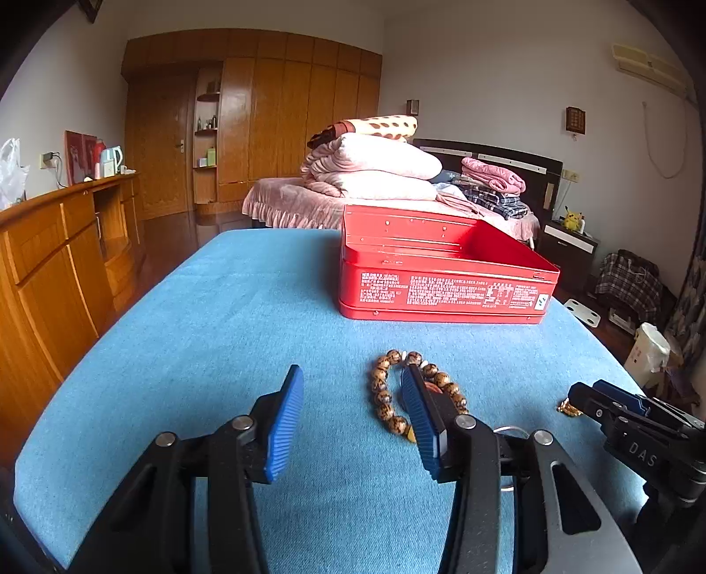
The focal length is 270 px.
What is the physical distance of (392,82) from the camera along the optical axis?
2.972 meters

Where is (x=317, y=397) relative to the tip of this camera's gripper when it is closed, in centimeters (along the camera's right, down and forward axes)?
(-2.3, 2.9, 4.2)

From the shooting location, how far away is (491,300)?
251mm

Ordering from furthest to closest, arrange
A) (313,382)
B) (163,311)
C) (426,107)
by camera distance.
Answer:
(426,107) → (163,311) → (313,382)

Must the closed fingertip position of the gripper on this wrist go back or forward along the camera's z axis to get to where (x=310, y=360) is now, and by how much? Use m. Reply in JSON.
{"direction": "forward", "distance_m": 0.073}

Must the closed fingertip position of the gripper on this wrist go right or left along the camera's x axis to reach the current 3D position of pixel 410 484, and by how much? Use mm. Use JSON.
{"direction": "right", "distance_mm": 31}

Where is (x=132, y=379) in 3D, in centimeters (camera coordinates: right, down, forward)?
(-17.3, 6.1, 15.5)

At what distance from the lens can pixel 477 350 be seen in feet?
0.734

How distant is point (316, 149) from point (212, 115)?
2484 mm

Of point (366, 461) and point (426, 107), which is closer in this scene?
point (366, 461)

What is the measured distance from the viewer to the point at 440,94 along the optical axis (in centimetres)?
247.3

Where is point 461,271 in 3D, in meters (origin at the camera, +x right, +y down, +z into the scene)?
(0.099, -0.027, 0.234)

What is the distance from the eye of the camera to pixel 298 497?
11.0cm

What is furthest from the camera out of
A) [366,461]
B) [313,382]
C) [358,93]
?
[358,93]

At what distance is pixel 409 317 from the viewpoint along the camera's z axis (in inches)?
10.13

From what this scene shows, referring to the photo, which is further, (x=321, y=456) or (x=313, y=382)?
(x=313, y=382)

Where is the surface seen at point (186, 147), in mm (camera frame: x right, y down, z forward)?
(-2219, -2051, 2698)

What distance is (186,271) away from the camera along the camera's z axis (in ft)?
1.056

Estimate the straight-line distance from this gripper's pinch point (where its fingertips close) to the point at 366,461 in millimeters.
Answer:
55

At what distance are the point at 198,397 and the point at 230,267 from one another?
225 millimetres

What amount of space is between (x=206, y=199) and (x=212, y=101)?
4.366 ft

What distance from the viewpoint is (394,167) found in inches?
47.74

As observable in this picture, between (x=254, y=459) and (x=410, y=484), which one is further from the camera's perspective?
(x=410, y=484)

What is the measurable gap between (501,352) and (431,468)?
0.196 meters

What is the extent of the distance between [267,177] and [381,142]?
8.081 feet

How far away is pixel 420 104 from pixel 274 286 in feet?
11.939

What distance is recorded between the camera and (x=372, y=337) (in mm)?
234
